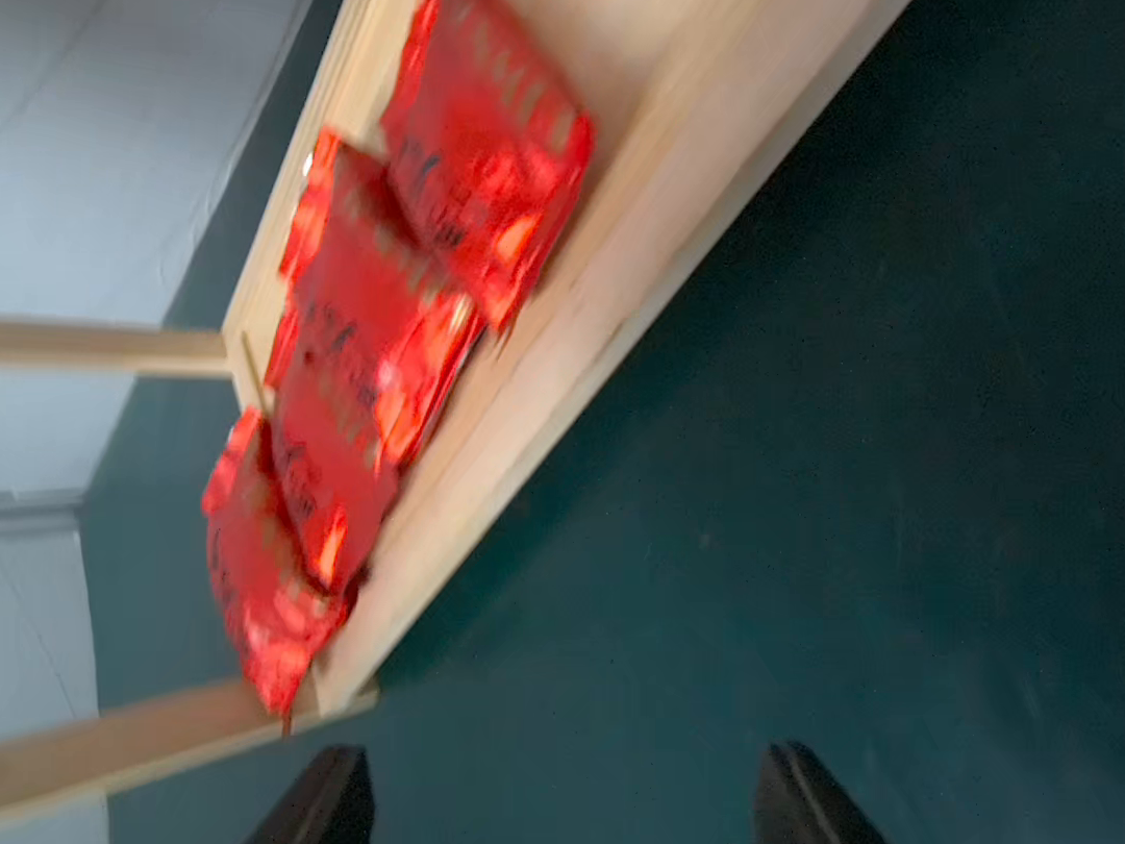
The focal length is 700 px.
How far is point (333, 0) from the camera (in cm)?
32.0
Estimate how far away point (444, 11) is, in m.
0.17
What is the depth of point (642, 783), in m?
0.18
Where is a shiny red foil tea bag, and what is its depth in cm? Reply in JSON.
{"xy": [484, 120], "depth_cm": 16.0}
